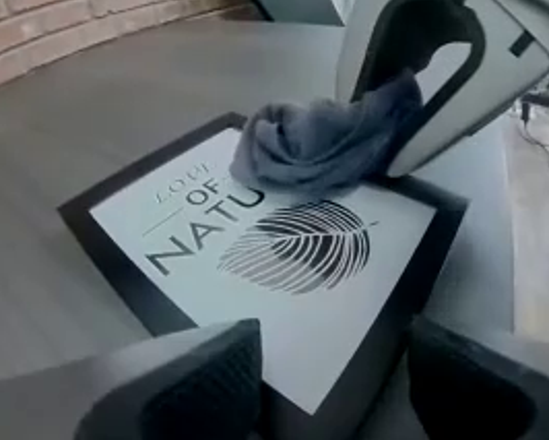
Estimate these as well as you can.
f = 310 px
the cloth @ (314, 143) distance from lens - 139 millimetres.
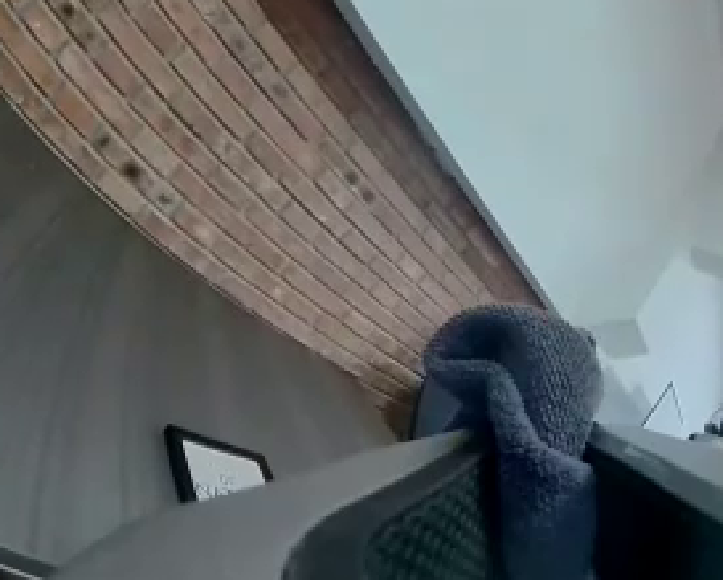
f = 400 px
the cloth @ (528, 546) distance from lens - 95 millimetres.
